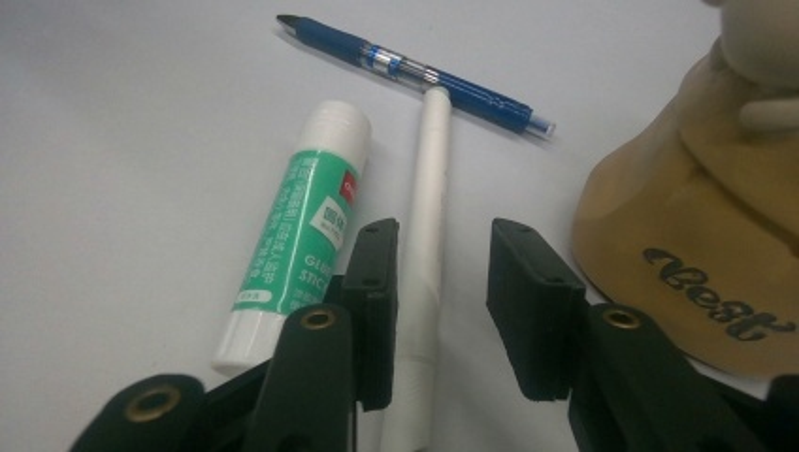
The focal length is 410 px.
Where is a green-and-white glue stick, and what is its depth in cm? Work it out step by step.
Pixel: (293, 264)
Endpoints: (262, 230), (334, 257)
Size in pixels = sqrt((334 - 262)**2 + (257 - 230)**2) = 77 px
Actual size ~ 2.3 cm
Depth = focal length * actual size / size in pixels = 410 * 2.3 / 77 = 12.2 cm
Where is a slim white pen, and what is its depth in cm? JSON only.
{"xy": [409, 413], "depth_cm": 10.1}
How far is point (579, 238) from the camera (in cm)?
13.3
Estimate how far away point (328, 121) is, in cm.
14.5
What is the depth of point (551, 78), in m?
0.202
